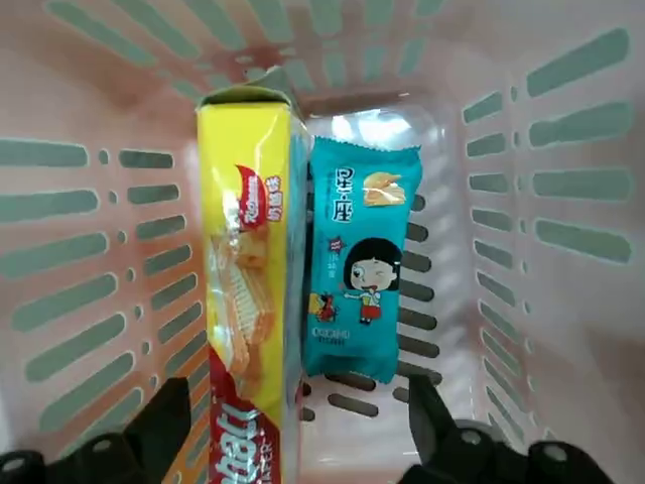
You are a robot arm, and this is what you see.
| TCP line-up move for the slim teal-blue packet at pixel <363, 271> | right: 3 centimetres, up: 4 centimetres |
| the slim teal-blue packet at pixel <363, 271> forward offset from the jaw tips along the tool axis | 4 centimetres |
